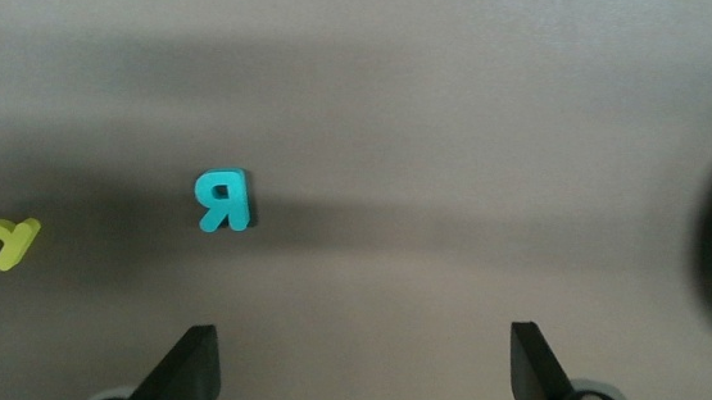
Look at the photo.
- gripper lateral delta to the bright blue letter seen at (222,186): Left: 0.08 meters
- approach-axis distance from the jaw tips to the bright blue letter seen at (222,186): 0.11 meters
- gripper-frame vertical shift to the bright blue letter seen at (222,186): Up: 0.03 meters
